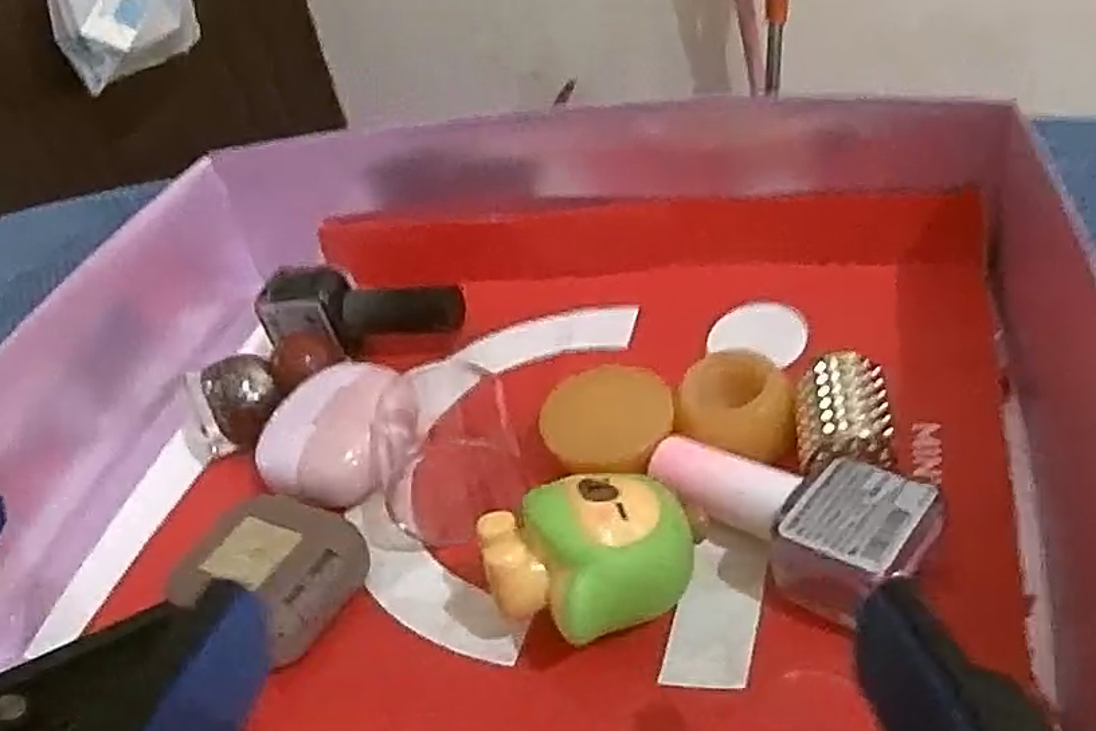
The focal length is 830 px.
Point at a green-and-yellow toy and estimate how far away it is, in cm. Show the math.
Pixel: (603, 548)
Edge pixels: (488, 589), (690, 522)
Size in pixels = √((690 − 488)² + (589 − 522)²) = 213 px
Physical size ≈ 4.8 cm
Distance from the camera = focal length × physical size / size in pixels = 830 × 4.8 / 213 = 18.7 cm
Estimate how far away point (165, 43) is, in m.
0.93
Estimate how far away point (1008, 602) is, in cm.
16.7
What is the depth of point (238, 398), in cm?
26.6
